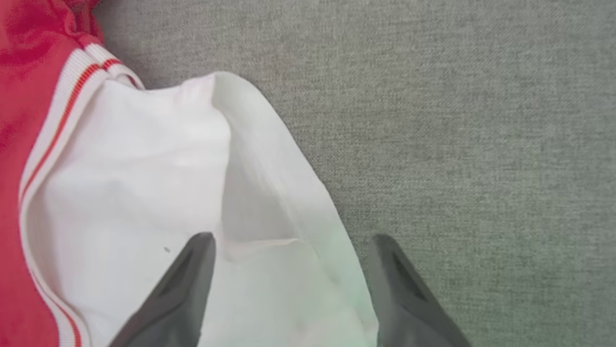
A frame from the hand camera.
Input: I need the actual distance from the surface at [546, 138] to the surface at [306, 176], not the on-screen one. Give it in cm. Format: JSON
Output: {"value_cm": 7.7}
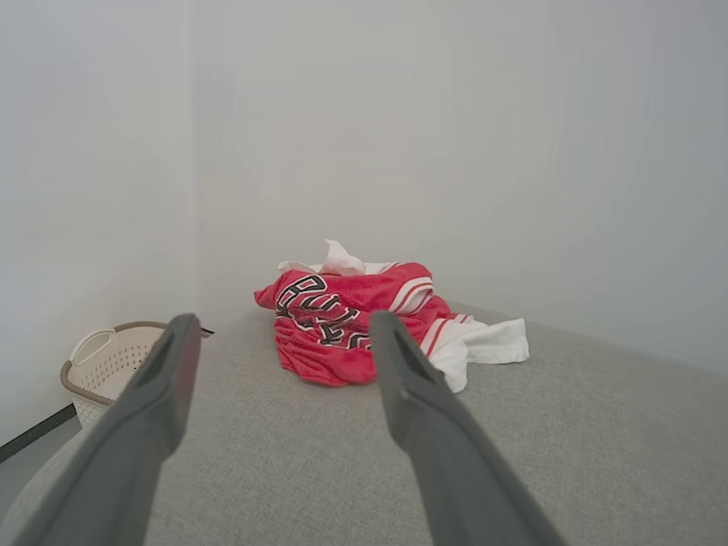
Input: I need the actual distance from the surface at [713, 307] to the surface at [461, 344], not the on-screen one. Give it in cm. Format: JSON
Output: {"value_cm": 46.1}
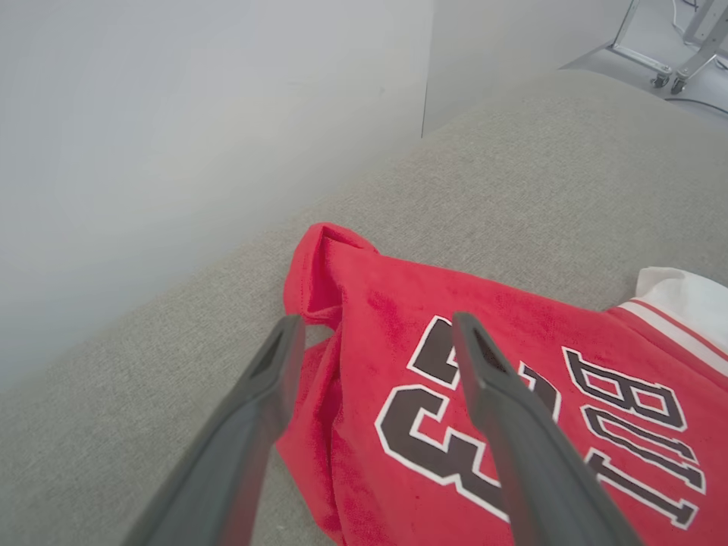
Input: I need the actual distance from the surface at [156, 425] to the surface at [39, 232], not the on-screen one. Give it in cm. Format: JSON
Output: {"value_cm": 23.2}
